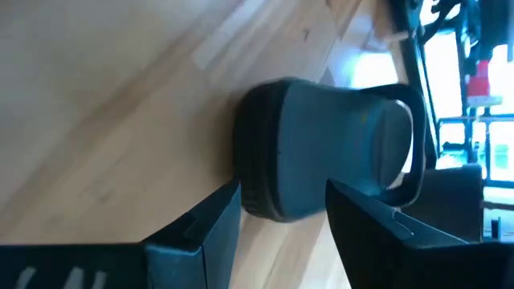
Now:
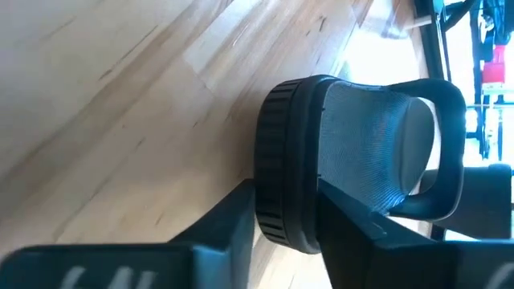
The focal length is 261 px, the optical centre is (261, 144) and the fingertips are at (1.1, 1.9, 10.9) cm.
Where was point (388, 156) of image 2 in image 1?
[364, 152]
